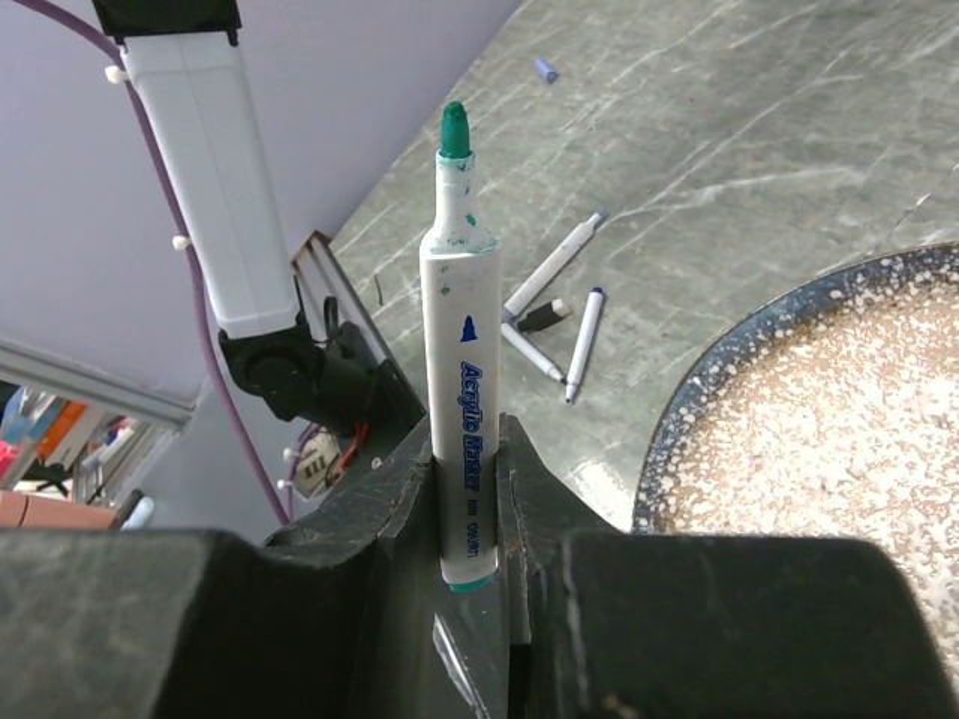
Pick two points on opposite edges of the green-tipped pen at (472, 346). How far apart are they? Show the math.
Actual size ≈ 1.3 cm
Edges: (426, 346), (499, 346)
Apparent size = 499 - 426 = 73 px
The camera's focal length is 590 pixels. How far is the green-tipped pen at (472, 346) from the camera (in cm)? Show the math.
Distance from the camera = focal length · actual size / apparent size = 590 · 1.3 / 73 = 10.5 cm
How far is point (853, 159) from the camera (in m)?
0.342
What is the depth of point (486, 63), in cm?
65.2
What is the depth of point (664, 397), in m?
0.358
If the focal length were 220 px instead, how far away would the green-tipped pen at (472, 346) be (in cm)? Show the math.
Distance from the camera = focal length · actual size / apparent size = 220 · 1.3 / 73 = 3.9 cm
